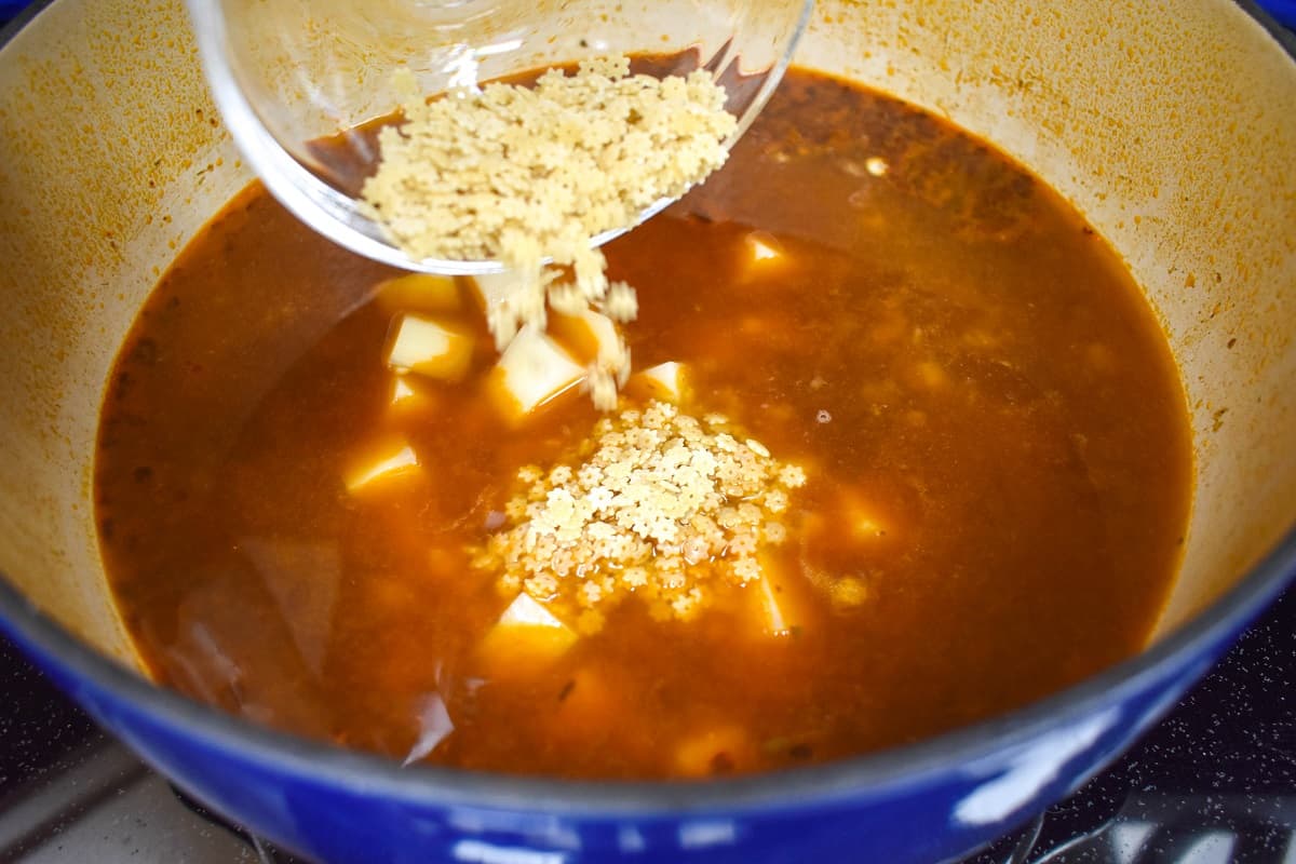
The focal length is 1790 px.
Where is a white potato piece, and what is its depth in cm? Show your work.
Pixel: (524, 638)
Edge pixels: (478, 658), (563, 623)
Size in pixels = √((563 - 478)² + (658 - 623)²) = 92 px
Real size ≈ 1.9 cm
Distance = focal length × real size / size in pixels = 1790 × 1.9 / 92 = 37.0 cm
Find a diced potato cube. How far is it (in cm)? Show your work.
Pixel: (531, 375)
Edge pixels: (499, 406), (559, 348)
Size in pixels = √((559 - 499)² + (406 - 348)²) = 83 px
Real size ≈ 1.9 cm
Distance = focal length × real size / size in pixels = 1790 × 1.9 / 83 = 41.0 cm
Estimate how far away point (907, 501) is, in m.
0.390
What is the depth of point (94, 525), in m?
0.387
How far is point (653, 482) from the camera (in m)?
0.386
